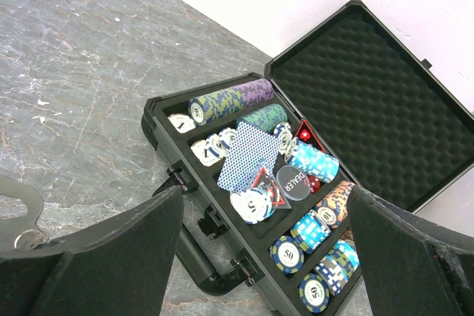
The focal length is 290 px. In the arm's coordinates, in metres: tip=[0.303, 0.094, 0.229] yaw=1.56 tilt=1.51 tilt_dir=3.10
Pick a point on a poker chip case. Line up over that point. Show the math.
Poker chip case: pixel (405, 139)
Going straight down, the gripper lands at: (180, 277)
Error right in the picture ≈ 0.299 m
Error up in the picture ≈ 0.217 m
Picture right, in the arm's axes = (cos(yaw), sin(yaw)) = (cos(1.56), sin(1.56)) = (0.011, 1.000)
Picture up, in the arm's axes = (-sin(yaw), cos(yaw)) = (-1.000, 0.011)
Move = error right × picture right + error up × picture up = 0.299 × (0.011, 1.000) + 0.217 × (-1.000, 0.011) = (-0.214, 0.301) m
New position = tip + move = (0.303, 0.094) + (-0.214, 0.301) = (0.089, 0.395) m
Distance to move = √((-0.214)² + 0.301²) = 0.369 m
Lined up to begin with (within 0.02 m)? 0.369 ≥ 0.02, so no
